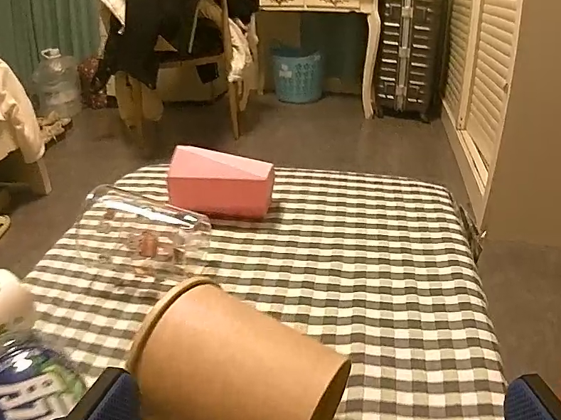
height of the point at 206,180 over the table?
Its height is 43 millimeters.
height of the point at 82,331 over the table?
Its height is 0 millimeters.
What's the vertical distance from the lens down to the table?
The camera is at 214 millimeters.
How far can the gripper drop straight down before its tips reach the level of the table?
The tips are 111 millimeters up.
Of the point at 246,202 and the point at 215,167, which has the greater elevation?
The point at 215,167 is higher.
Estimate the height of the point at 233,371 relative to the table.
Its height is 70 millimeters.
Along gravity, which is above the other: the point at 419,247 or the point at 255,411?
The point at 255,411 is higher.
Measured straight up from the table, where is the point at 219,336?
Its height is 75 millimeters.
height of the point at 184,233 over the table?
Its height is 45 millimeters.
